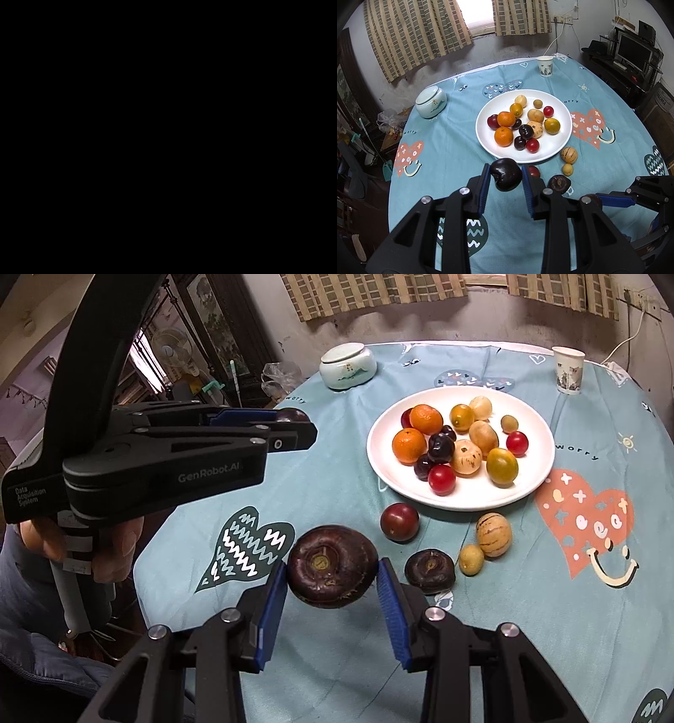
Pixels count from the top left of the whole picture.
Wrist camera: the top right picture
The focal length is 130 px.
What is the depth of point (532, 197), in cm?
7.7
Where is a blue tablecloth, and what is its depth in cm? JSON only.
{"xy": [446, 137], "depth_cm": 36.8}
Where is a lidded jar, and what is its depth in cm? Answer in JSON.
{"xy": [431, 102], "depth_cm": 40.6}
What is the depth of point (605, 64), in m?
0.77
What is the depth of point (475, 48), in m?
0.91
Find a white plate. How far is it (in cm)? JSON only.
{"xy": [560, 145], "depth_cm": 27.9}
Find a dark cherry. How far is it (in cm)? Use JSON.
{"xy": [506, 177], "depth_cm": 10.8}
